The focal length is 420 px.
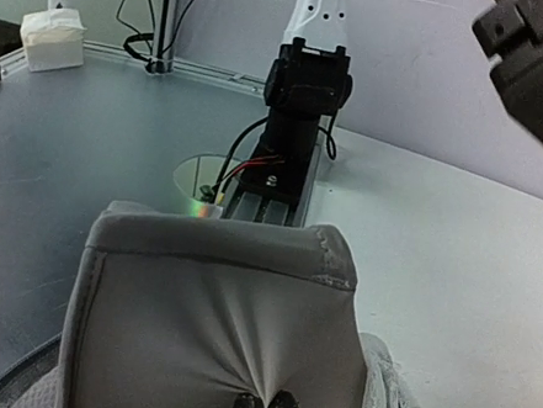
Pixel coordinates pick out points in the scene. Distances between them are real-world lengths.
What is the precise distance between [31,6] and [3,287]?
1010mm

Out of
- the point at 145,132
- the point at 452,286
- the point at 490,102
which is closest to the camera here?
the point at 452,286

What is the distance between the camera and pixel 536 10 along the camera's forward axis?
0.329 ft

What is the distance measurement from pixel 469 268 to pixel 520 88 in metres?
0.403

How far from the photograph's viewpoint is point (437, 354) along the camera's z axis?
34.8cm

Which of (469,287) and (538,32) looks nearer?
(538,32)

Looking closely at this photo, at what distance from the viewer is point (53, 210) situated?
376 mm

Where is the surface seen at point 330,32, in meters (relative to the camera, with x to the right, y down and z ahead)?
(0.063, -0.181, 0.421)

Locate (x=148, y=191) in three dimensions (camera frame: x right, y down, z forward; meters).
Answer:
(-0.129, -0.013, 0.432)

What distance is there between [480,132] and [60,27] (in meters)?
0.718

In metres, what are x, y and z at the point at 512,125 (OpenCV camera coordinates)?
(0.404, -0.130, 0.622)

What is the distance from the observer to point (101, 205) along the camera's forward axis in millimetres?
398

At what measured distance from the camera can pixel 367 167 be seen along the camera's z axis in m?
0.600

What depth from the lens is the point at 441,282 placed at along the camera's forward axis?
42.8 centimetres

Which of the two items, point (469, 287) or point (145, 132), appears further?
point (145, 132)

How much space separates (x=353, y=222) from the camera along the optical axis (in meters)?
0.481

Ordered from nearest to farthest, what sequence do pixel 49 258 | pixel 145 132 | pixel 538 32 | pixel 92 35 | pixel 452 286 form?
pixel 538 32
pixel 49 258
pixel 452 286
pixel 145 132
pixel 92 35

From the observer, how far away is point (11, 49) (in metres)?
0.836

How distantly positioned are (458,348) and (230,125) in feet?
1.354

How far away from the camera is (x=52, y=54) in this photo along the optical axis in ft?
1.993

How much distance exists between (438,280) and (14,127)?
546 mm

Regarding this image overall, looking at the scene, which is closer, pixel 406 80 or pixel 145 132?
pixel 145 132

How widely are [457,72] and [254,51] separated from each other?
13.00 inches
